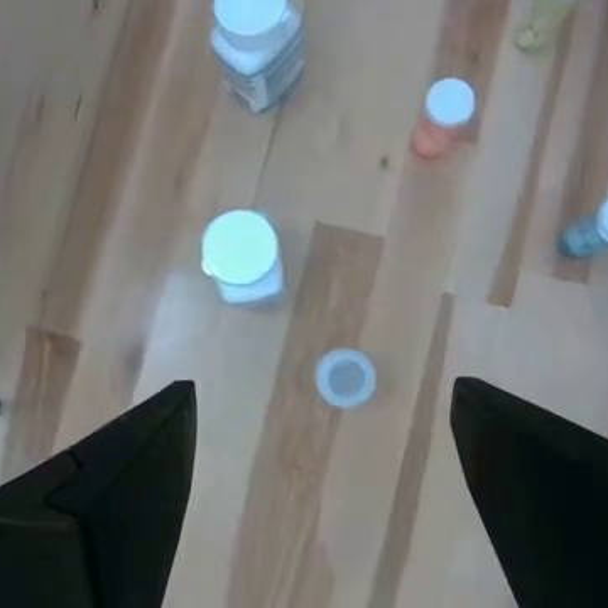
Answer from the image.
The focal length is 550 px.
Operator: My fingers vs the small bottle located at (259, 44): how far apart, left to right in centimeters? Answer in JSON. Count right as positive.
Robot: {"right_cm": -1.9}
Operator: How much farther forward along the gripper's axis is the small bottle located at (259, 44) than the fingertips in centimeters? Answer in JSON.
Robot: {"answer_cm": 23.5}
